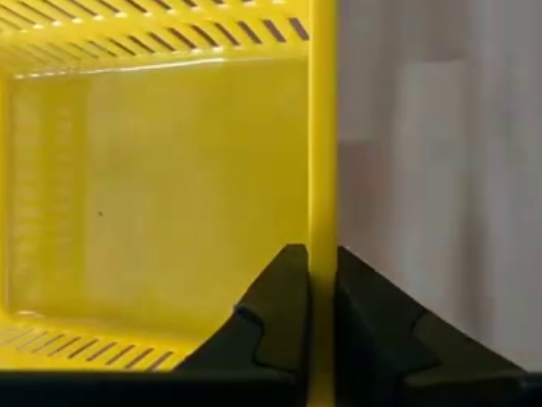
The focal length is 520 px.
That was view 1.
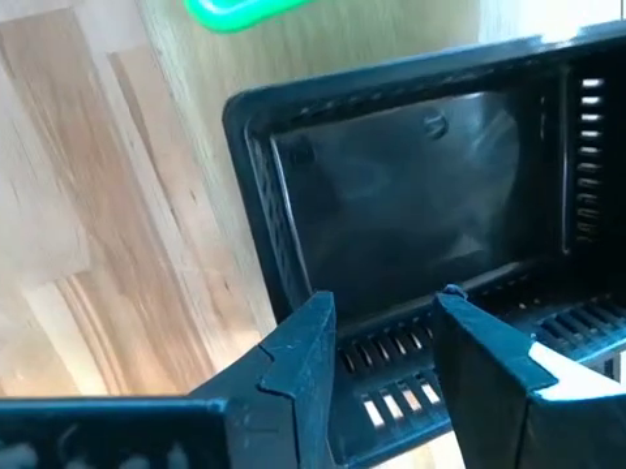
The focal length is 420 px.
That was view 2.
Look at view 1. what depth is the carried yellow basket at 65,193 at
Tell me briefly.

About 196 mm from the camera.

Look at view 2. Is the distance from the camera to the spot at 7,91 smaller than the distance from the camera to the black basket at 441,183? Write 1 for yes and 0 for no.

1

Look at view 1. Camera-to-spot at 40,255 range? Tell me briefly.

Estimated at 200 mm.

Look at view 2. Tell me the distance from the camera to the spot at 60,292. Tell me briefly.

About 238 mm from the camera.

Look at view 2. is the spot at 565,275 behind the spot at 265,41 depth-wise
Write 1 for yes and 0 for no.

1

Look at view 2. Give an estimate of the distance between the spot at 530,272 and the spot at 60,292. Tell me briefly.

Somewhere around 278 mm.

